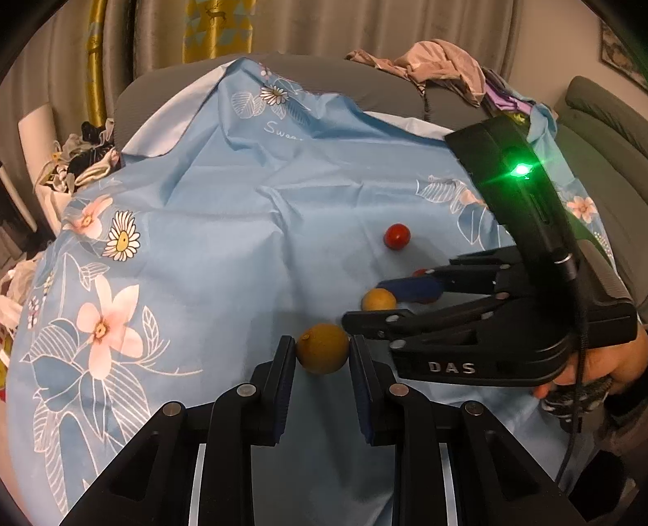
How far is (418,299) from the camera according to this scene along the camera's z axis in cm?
17.8

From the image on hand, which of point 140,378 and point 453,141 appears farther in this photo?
point 140,378

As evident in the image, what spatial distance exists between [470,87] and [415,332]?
2.368 feet

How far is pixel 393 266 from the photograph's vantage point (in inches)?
9.26

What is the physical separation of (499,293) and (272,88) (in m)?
0.52

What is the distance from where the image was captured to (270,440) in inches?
2.41

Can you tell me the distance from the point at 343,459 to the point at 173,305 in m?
0.16

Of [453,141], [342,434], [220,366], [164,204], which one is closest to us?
[453,141]

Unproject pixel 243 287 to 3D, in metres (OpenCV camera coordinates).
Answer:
(-0.061, 0.018, 0.184)

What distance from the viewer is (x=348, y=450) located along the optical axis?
11.5cm

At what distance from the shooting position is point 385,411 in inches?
2.67

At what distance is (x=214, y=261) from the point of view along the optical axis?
20.1 cm

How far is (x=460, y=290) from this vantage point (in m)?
0.16

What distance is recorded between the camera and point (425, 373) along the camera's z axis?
9.2cm

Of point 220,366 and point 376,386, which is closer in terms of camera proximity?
point 376,386

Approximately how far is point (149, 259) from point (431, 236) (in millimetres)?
304

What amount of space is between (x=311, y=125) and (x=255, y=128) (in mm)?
115

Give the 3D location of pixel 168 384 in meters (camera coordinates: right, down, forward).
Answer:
(-0.102, 0.078, 0.128)

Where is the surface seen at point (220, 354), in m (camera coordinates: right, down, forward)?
(-0.069, 0.061, 0.152)

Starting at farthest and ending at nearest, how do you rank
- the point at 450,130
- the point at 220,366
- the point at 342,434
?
the point at 450,130
the point at 220,366
the point at 342,434

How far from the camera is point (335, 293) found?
0.663 feet

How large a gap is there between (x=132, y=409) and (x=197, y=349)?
0.07 m

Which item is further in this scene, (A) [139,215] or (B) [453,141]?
(A) [139,215]
